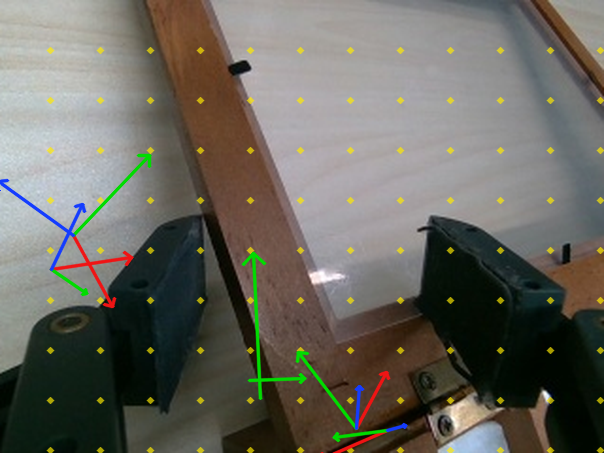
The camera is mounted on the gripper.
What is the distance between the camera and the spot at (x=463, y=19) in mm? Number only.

249

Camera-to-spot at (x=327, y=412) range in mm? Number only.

80

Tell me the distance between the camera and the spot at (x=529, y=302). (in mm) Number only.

70

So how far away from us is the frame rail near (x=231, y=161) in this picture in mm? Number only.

98

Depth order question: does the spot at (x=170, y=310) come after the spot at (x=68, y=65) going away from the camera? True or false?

False

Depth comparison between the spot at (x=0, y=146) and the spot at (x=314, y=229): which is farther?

spot at (x=314, y=229)

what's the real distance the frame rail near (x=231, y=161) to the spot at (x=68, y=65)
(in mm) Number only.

71

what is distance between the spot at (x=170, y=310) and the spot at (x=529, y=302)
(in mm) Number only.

61

